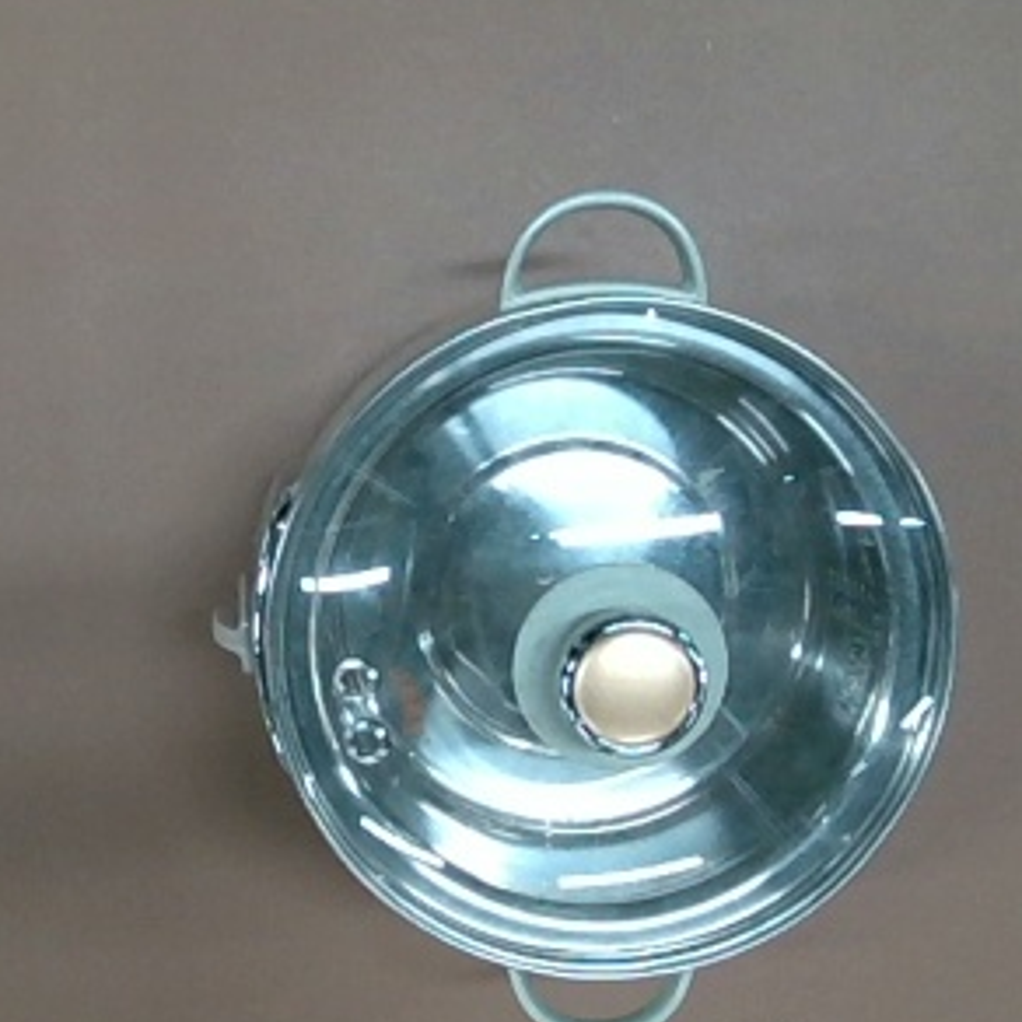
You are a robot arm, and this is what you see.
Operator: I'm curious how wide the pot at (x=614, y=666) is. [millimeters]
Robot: 244 mm
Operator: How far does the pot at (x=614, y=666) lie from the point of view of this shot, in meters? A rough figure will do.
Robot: 0.43 m
